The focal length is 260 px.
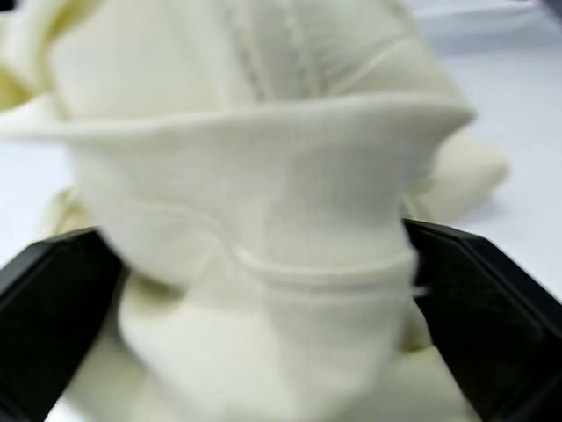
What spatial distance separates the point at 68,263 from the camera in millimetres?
65

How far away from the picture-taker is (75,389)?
0.075 metres

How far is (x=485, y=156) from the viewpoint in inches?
4.93

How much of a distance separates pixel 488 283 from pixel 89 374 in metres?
0.102

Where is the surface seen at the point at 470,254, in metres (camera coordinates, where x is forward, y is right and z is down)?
(0.061, 0.043, 0.007)

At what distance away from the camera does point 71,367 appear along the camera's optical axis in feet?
0.215

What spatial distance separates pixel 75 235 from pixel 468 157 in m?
0.154

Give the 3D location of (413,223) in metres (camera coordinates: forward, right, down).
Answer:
(0.075, 0.037, 0.000)

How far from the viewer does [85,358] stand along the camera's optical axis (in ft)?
0.235

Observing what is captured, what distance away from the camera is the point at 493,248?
6.2 cm

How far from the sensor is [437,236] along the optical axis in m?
0.067

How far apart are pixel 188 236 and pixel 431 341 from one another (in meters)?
0.071

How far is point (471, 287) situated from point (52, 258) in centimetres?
9.6

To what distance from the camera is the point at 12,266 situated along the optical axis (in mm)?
58

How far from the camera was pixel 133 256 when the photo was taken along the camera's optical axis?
0.237 feet

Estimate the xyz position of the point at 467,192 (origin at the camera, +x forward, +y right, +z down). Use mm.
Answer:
(119, 83, -14)
